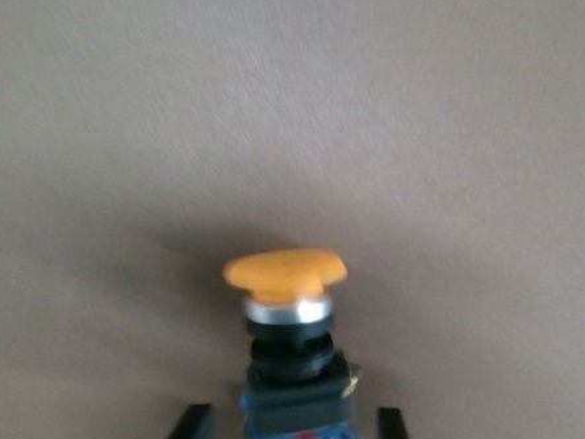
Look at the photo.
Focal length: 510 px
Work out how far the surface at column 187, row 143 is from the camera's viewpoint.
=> 17.5 centimeters
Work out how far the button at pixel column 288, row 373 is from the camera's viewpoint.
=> 15.2 centimeters
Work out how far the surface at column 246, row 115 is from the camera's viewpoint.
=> 17.5 centimeters
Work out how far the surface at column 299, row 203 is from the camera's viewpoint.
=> 17.7 centimeters
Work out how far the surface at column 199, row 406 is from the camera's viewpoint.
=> 15.5 centimeters
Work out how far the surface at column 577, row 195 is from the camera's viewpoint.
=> 17.9 centimeters
